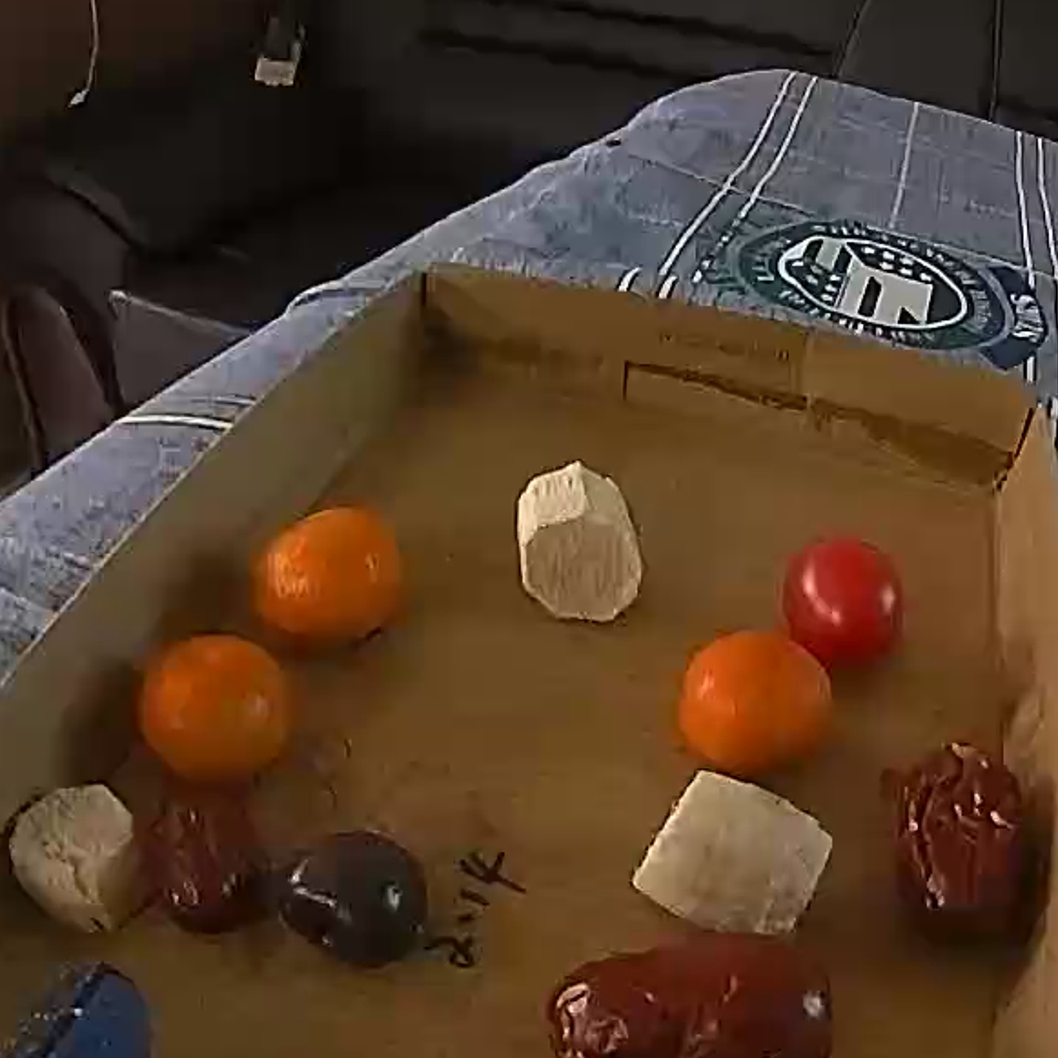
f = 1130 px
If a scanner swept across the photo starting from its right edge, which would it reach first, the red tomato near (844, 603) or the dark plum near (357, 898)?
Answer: The red tomato.
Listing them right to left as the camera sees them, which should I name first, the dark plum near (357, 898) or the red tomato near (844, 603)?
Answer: The red tomato.
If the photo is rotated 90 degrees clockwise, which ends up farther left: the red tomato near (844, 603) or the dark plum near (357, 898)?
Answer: The dark plum.
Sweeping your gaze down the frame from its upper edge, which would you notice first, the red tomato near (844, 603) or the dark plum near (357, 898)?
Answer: The red tomato.
